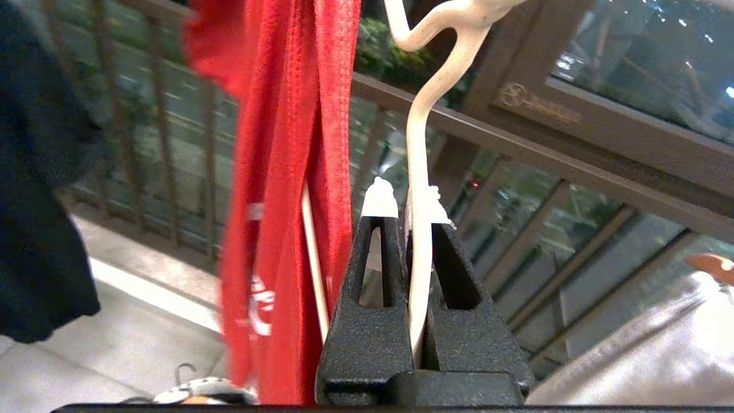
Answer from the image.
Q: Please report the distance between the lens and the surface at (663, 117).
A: 663 mm
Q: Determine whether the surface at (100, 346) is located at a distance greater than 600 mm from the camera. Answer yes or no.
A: yes
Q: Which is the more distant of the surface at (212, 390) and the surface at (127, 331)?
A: the surface at (127, 331)
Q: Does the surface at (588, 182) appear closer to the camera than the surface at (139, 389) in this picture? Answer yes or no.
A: yes
